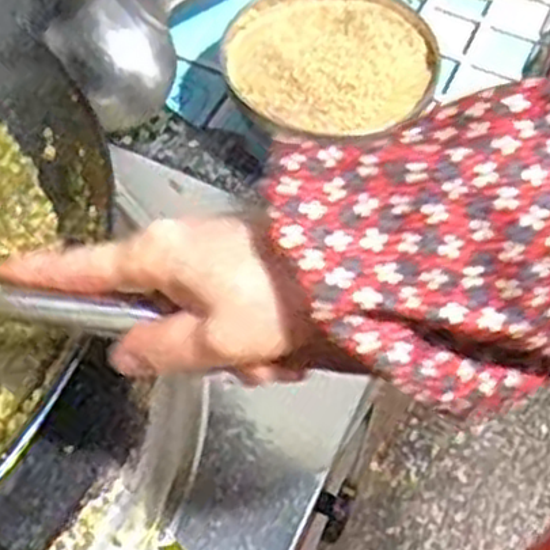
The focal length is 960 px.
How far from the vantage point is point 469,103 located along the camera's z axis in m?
0.350

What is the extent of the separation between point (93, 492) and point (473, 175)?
0.291m

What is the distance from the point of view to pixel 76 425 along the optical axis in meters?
0.514

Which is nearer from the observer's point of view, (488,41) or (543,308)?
(543,308)

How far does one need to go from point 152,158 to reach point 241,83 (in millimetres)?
97

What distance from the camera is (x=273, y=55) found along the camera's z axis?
2.143 feet

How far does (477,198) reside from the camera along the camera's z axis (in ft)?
1.086

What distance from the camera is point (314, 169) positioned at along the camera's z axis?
1.137 feet

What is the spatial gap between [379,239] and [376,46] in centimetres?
35.9

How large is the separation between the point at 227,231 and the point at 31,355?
0.568 ft

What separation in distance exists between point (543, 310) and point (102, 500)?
280 millimetres

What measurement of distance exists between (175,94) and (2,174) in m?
0.216

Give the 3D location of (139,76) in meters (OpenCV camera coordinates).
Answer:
(-0.098, -0.144, 0.689)

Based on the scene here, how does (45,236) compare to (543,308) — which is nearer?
(543,308)

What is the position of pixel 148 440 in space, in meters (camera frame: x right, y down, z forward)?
(-0.071, 0.093, 0.549)

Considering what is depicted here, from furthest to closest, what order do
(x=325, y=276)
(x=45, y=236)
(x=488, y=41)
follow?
1. (x=488, y=41)
2. (x=45, y=236)
3. (x=325, y=276)

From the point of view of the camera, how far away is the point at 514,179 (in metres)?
0.328

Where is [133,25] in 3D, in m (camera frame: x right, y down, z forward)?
(-0.101, -0.180, 0.684)

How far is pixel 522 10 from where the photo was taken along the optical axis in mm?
795

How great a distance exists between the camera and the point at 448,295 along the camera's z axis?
13.25 inches

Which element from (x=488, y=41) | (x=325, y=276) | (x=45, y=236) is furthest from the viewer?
(x=488, y=41)

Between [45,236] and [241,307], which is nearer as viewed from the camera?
[241,307]

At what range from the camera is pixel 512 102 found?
34.3cm
